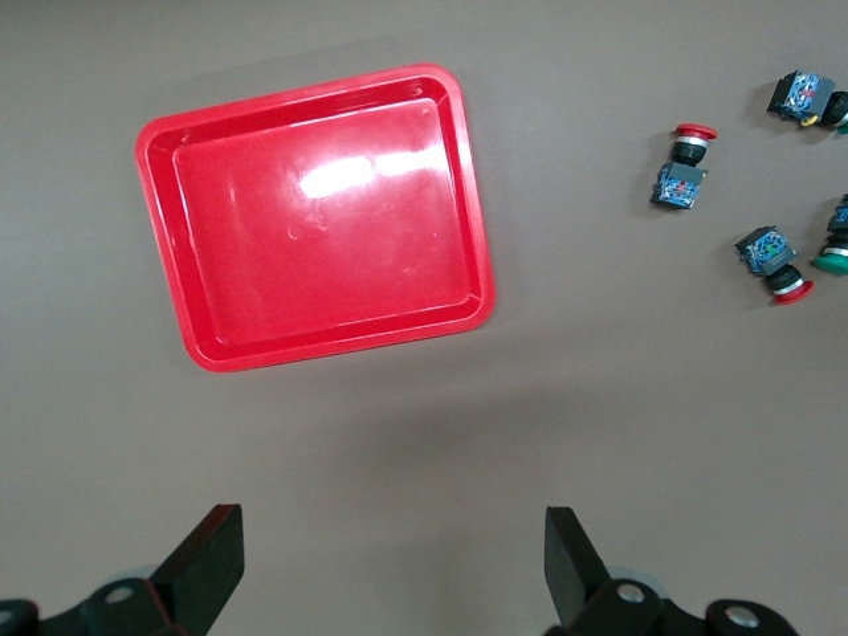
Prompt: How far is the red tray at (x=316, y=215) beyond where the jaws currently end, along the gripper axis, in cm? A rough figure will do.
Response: 39 centimetres more.

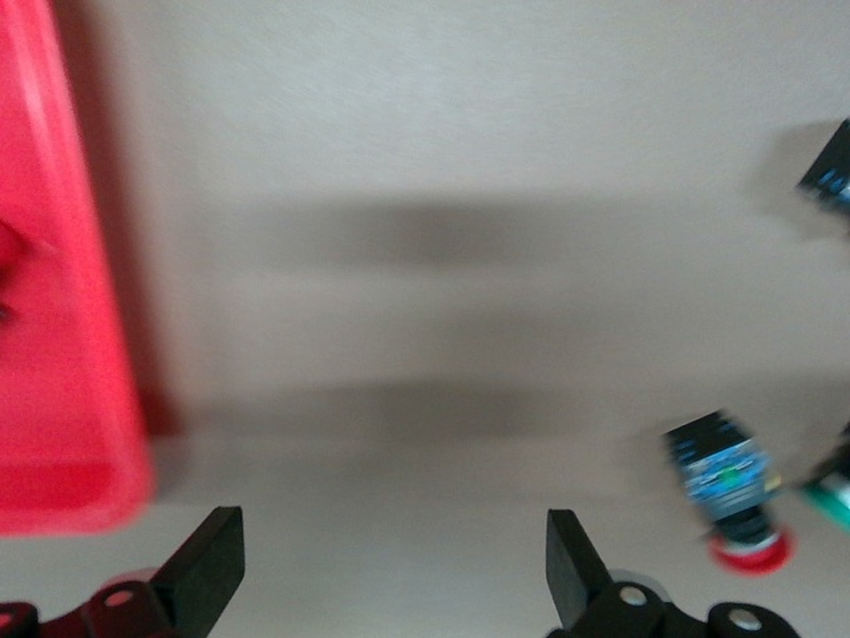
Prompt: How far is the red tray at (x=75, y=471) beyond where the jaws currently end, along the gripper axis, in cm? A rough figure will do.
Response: 10 centimetres more.

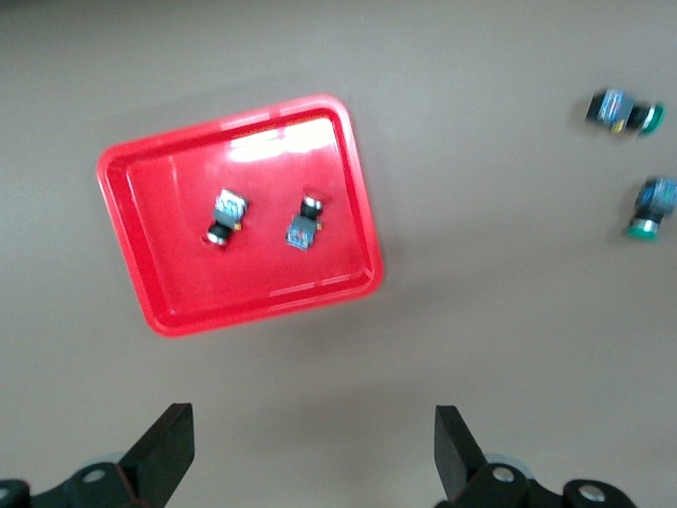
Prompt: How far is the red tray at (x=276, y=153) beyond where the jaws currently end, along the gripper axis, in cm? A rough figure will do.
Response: 39 centimetres more.

